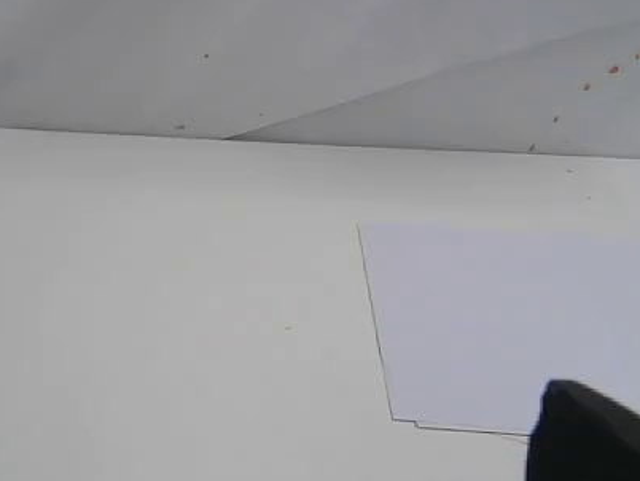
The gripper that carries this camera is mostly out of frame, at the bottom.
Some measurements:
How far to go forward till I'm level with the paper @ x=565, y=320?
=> 34.6 centimetres
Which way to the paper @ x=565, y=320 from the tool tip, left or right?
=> right
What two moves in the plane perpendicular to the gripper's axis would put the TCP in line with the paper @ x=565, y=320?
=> right 19.8 centimetres / down 13.6 centimetres
